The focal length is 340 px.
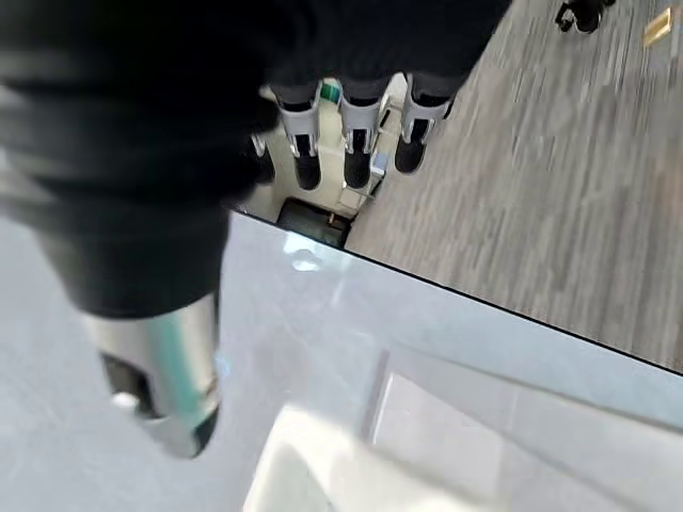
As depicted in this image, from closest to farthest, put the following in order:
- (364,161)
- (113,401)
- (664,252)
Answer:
(364,161), (113,401), (664,252)

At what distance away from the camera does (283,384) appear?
0.500 meters

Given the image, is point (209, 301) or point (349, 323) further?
point (349, 323)

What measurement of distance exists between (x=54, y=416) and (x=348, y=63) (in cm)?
57.5

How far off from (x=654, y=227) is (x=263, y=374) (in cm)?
111.7

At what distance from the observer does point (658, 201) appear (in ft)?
3.059

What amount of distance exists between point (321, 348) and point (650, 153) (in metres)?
1.204

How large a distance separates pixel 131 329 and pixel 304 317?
469 millimetres

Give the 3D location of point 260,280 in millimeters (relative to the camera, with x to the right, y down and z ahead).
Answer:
(-102, 13, 532)

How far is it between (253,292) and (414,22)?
485 mm

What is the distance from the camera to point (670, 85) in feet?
3.301

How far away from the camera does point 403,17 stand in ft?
0.213

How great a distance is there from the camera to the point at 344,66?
72 millimetres

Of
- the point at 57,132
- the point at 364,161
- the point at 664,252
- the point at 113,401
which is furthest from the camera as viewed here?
the point at 664,252

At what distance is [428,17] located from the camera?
0.067 m

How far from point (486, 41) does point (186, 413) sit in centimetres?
11.3

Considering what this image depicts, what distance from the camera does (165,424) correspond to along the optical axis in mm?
81

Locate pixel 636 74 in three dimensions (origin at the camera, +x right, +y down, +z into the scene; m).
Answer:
(1.089, -0.692, 1.157)

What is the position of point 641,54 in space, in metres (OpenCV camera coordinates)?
(1.113, -0.763, 1.156)

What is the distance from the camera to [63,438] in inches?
17.61

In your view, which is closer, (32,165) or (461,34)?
(32,165)

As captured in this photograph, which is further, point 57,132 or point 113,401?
point 113,401

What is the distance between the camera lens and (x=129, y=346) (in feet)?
0.216
